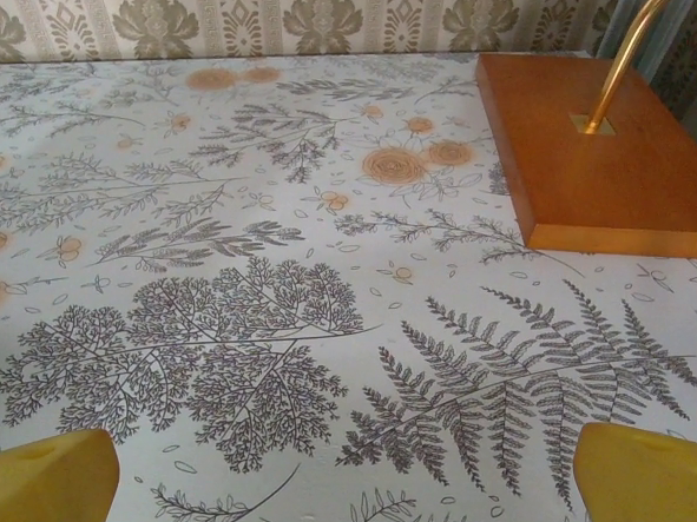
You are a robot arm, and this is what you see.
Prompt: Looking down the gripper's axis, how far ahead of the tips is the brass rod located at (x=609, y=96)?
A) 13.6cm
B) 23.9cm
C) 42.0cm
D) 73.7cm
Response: B)

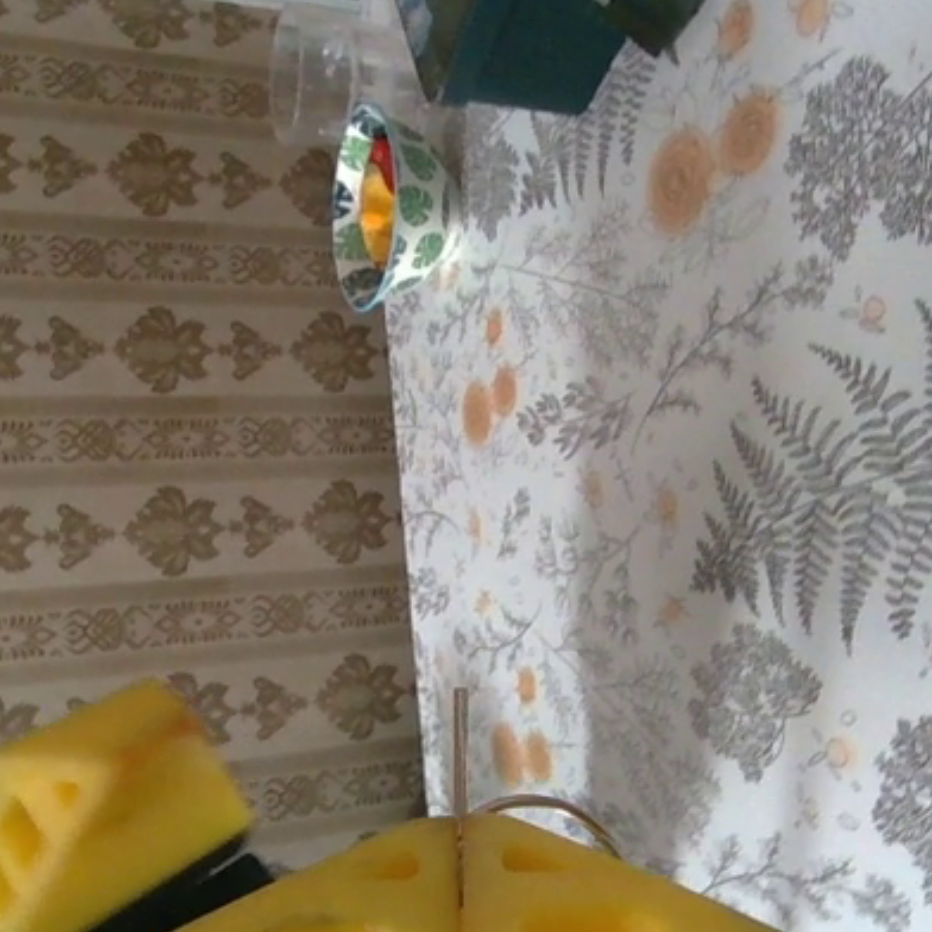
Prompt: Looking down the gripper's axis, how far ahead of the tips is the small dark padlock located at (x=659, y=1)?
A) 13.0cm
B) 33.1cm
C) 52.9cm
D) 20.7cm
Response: B)

